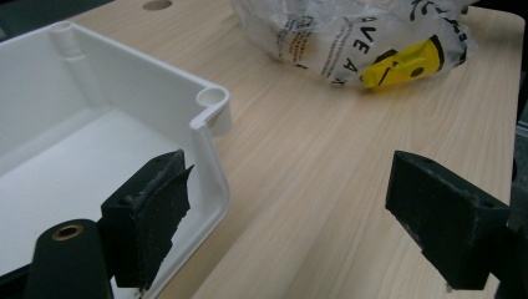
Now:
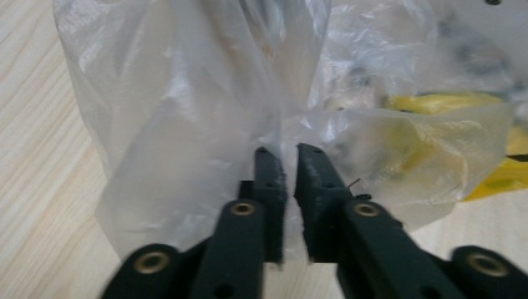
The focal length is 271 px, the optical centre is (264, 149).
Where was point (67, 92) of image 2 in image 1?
[208, 59]
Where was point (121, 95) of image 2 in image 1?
[233, 61]
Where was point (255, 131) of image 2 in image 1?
[296, 76]
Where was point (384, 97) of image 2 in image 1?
[361, 78]
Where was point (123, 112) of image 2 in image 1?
[233, 67]
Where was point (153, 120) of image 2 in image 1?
[247, 71]
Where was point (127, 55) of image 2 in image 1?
[238, 49]
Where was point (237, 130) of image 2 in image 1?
[286, 78]
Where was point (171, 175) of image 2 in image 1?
[251, 91]
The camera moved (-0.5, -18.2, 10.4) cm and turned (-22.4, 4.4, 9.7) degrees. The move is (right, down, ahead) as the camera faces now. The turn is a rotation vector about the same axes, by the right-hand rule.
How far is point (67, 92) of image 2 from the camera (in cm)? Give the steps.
In image 1: (208, 59)
Lens distortion: small
Without the rotation = (208, 59) rotated by (22.4, -4.4, -9.7) degrees = (140, -71)
Parallax in y = -71 − 92 = -163 px
Pixels from centre = -71 − 149 = -220 px
Depth = (focal length × move down − pixels from centre × move ahead) ÷ parallax = (271 × (-18.2) − (-220) × 10.4) ÷ (-163) = (-4932.2 − (-2288)) ÷ (-163) = -2644.2 ÷ (-163) = 16.2 cm
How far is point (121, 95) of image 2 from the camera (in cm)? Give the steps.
In image 1: (233, 61)
Lens distortion: small
Without the rotation = (233, 61) rotated by (22.4, -4.4, -9.7) degrees = (172, -73)
Parallax in y = -73 − 95 = -168 px
Pixels from centre = -73 − 149 = -222 px
Depth = (focal length × move down − pixels from centre × move ahead) ÷ parallax = (271 × (-18.2) − (-222) × 10.4) ÷ (-168) = (-4932.2 − (-2308.8)) ÷ (-168) = -2623.4 ÷ (-168) = 15.6 cm
